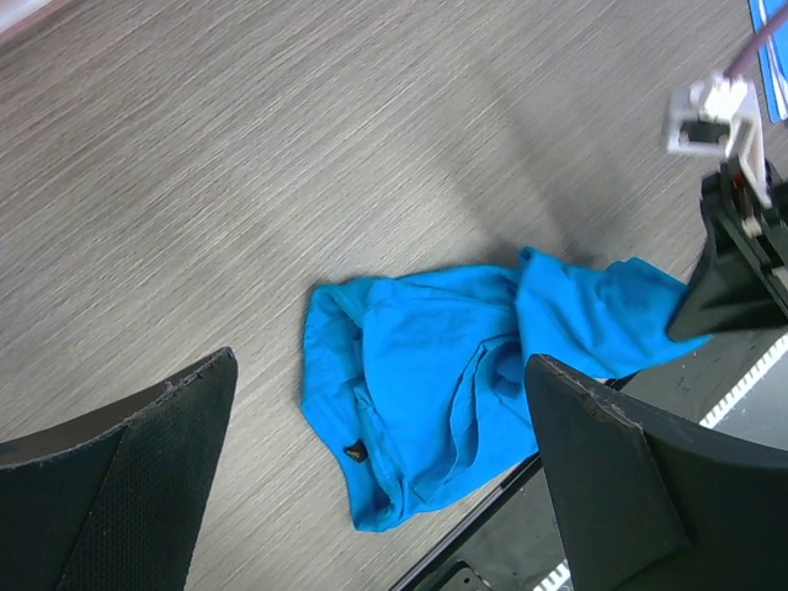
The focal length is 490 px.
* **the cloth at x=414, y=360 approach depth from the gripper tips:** 13 cm
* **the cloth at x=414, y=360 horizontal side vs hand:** Right
